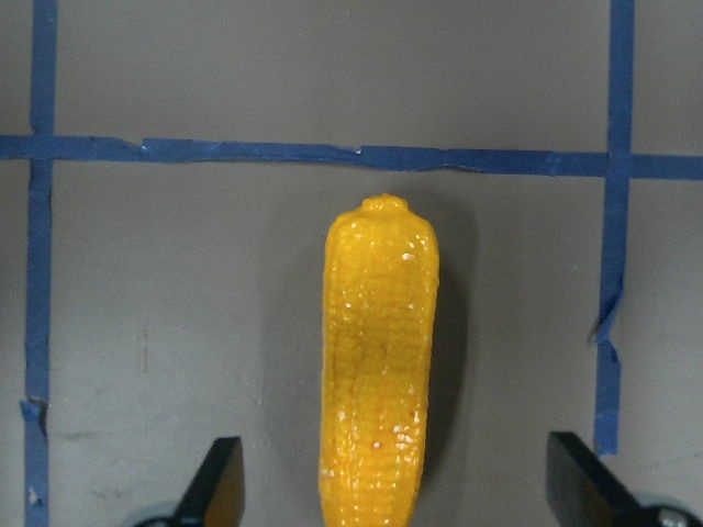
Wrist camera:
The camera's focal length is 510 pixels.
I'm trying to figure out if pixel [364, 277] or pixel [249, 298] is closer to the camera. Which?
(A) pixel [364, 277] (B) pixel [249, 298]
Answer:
A
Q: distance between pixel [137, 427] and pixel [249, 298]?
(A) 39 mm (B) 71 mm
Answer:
B
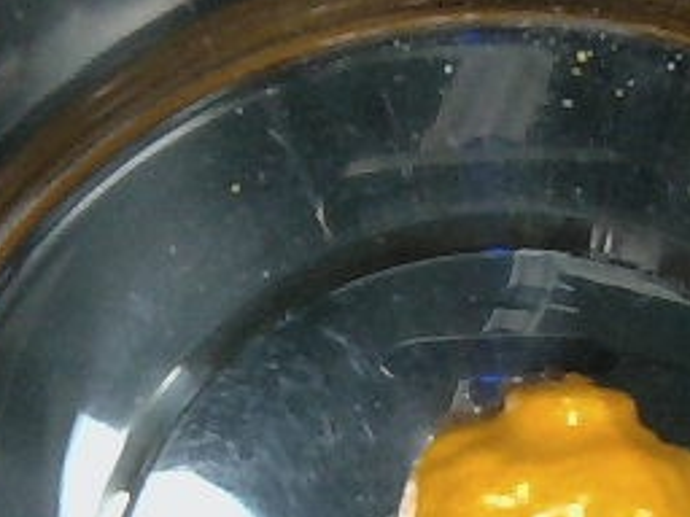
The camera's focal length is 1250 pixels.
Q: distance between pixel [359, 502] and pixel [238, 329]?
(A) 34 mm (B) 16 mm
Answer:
A
